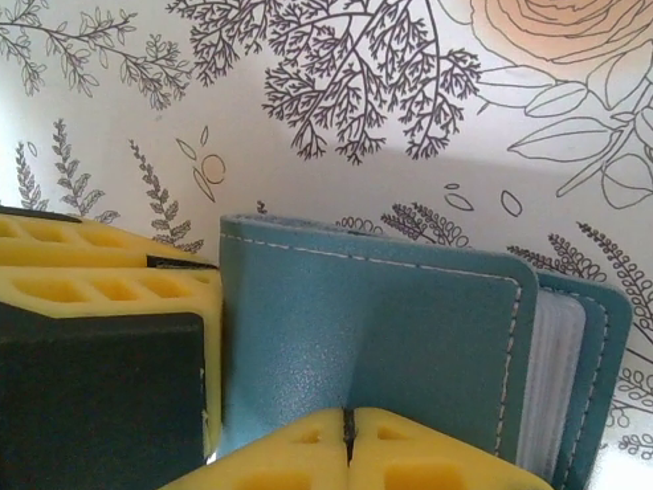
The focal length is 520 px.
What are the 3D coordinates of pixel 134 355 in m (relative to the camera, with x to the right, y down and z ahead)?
(-0.030, 0.017, 0.081)

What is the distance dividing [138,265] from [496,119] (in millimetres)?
83

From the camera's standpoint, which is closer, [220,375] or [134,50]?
[220,375]

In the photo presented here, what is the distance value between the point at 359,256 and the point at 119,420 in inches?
1.85

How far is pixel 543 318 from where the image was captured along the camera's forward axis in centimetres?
8.7

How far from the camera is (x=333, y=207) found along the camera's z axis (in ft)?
0.39

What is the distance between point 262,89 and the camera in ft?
0.40

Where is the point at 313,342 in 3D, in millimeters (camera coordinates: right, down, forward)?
(-2, 18, 96)

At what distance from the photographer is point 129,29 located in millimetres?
135

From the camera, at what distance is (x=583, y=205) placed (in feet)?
0.31

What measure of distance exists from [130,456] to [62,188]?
9.8 centimetres

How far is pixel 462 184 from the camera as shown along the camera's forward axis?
10.4 centimetres

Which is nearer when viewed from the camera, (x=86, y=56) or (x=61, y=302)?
(x=61, y=302)

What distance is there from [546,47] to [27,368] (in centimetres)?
9.9

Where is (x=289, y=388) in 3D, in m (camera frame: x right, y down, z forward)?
(-0.007, 0.027, 0.099)

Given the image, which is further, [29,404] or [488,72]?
[488,72]

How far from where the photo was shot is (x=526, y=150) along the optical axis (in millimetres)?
98

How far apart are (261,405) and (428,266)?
4.4cm

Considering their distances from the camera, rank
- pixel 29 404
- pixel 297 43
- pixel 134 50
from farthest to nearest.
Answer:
pixel 134 50, pixel 297 43, pixel 29 404

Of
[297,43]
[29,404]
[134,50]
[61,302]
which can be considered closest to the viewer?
[29,404]

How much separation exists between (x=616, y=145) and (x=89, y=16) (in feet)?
0.44

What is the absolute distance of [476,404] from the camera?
3.36 inches

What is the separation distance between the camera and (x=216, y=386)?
0.327 feet
